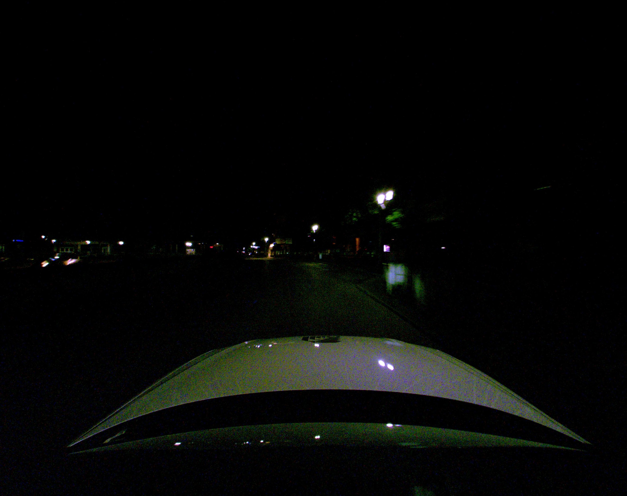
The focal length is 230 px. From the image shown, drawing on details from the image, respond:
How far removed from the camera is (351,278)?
1196 centimetres

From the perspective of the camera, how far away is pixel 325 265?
2264cm

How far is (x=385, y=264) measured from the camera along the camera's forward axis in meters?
9.28

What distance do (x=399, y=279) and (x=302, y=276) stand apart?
5639 millimetres

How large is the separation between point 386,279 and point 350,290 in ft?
5.07

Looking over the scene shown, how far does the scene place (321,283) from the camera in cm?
1047

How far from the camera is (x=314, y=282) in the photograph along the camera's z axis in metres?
11.0

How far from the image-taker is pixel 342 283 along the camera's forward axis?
34.0 ft

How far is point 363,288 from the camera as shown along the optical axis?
8.51 meters

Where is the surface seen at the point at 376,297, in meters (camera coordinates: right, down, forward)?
(1.73, 1.50, 6.97)

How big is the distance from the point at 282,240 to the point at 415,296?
47.3 metres

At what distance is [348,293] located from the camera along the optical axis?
8.03 m

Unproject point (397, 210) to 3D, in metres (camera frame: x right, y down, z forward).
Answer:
(6.27, -2.83, 18.46)

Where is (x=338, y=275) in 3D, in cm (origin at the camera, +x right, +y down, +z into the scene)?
(119, 164, 1347)

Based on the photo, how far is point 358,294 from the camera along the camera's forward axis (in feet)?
25.4
